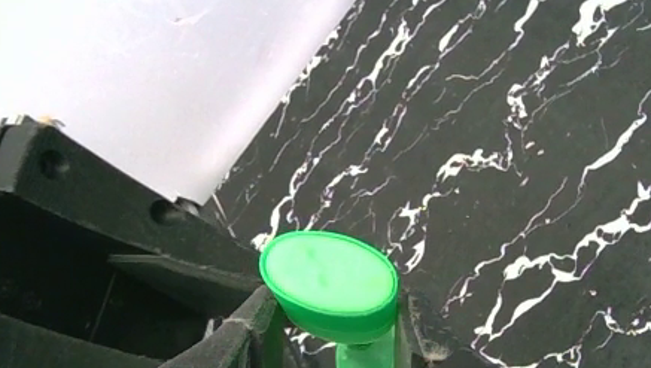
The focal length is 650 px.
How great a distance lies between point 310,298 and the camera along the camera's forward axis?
11.6 cm

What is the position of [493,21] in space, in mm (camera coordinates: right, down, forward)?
(139, -133, 529)

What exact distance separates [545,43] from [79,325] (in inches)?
15.96

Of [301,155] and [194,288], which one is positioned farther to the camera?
[301,155]

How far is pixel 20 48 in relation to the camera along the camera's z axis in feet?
1.98

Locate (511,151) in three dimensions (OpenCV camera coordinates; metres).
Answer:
(0.137, -0.024, 0.468)

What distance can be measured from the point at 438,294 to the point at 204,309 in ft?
0.92

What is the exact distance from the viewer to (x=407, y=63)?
1.919ft

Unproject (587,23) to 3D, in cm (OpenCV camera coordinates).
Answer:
(19.2, -11.7, 46.5)

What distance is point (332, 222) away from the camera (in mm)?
576

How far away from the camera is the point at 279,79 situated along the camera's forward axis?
707 mm

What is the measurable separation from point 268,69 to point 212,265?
540 mm

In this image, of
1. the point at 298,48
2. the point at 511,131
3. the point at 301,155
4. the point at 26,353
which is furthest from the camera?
the point at 298,48

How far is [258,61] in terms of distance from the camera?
70.3 centimetres

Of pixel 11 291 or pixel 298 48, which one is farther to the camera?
pixel 298 48

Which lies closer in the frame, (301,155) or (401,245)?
(401,245)

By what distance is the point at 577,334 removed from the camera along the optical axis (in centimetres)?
38.2

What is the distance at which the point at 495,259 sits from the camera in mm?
445

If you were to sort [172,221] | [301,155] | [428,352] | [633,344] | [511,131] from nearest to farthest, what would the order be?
1. [428,352]
2. [172,221]
3. [633,344]
4. [511,131]
5. [301,155]

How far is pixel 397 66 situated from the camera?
59.4 cm

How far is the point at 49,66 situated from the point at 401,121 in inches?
12.97

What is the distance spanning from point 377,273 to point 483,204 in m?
0.36

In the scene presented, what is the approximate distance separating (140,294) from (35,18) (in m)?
0.47
